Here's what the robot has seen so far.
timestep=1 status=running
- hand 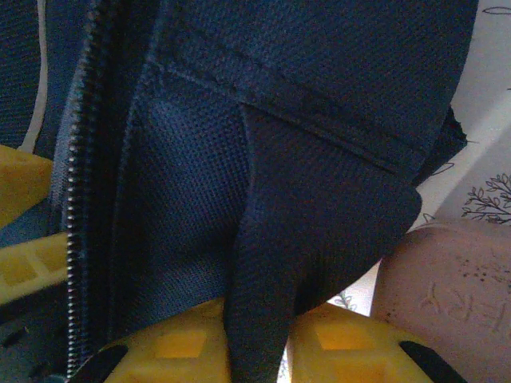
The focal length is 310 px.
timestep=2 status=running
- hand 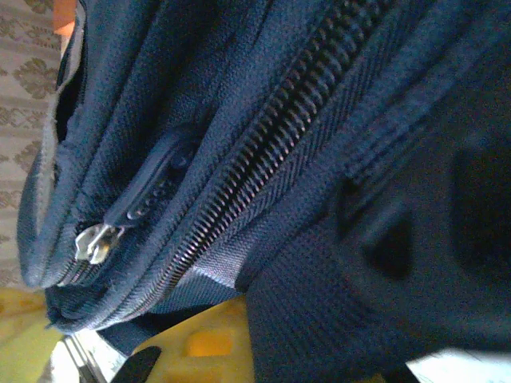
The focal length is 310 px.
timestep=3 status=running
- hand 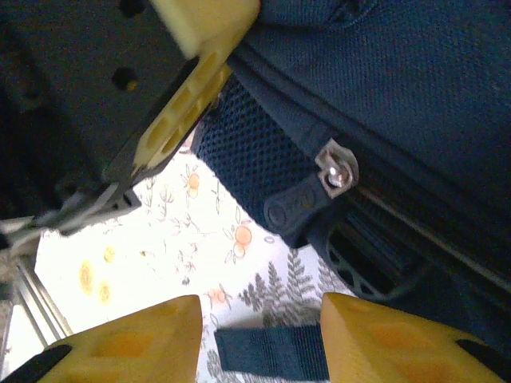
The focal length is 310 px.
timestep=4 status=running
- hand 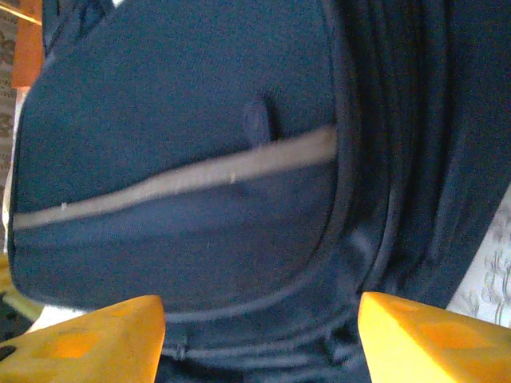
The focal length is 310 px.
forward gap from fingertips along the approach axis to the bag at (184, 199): 62 mm.
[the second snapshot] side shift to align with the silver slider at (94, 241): 55 mm left.
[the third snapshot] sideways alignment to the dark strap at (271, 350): 7 mm right.
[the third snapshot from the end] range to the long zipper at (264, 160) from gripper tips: 47 mm.
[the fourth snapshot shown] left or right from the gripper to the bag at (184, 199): Left.
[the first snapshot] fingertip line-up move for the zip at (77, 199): 41 mm left, 41 mm up.
